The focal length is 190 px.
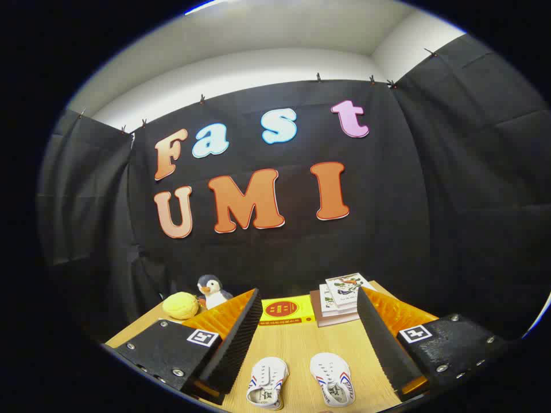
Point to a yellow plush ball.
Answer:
[181,305]

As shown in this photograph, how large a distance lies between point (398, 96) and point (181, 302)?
5.711ft

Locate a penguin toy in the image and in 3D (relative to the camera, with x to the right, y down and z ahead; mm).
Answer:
(213, 291), at (-266, 380, 660)

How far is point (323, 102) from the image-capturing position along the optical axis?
888 millimetres

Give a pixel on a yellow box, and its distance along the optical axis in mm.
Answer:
(287, 310), 602 mm

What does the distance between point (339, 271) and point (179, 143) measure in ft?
4.078

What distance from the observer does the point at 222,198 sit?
36.57 inches

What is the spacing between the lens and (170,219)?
985 millimetres

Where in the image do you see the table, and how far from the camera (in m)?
(301, 350), 0.391 m

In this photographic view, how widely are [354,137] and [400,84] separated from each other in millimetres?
651

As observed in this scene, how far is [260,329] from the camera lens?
0.541 meters

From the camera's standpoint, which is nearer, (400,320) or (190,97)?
(400,320)

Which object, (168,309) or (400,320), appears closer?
(400,320)

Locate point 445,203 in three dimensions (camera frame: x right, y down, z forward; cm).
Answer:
(83.6, -2.7, 65.9)

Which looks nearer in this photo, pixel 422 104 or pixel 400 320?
pixel 400 320

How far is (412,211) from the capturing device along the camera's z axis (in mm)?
779

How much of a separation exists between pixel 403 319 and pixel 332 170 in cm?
86.4

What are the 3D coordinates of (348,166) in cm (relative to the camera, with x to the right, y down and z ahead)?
(34.9, -22.9, 85.5)

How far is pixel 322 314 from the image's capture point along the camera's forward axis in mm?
513

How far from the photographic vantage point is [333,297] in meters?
0.557

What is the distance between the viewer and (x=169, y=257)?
3.218 feet
